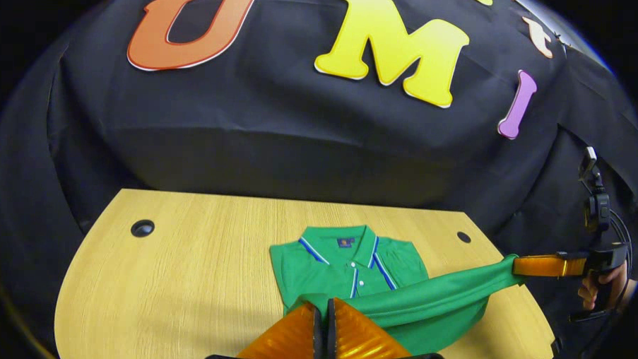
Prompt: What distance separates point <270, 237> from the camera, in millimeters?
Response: ~422 mm

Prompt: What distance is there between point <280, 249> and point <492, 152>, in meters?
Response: ~0.703 m

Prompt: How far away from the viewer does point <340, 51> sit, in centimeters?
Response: ~40.5 cm

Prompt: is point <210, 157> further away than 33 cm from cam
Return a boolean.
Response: True

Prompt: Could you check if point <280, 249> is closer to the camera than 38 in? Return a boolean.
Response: True

